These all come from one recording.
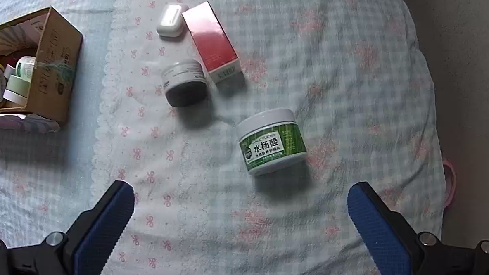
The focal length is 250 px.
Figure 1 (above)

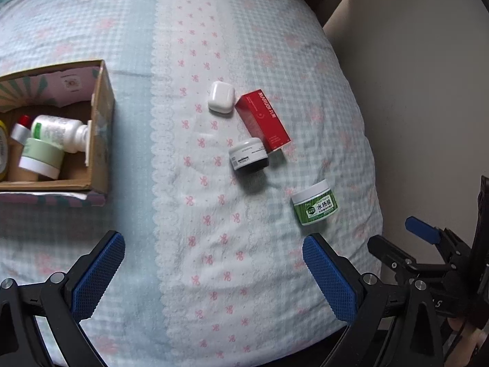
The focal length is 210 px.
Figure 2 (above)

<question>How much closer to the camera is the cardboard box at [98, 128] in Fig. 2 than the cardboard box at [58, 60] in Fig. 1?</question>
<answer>0.097 meters</answer>
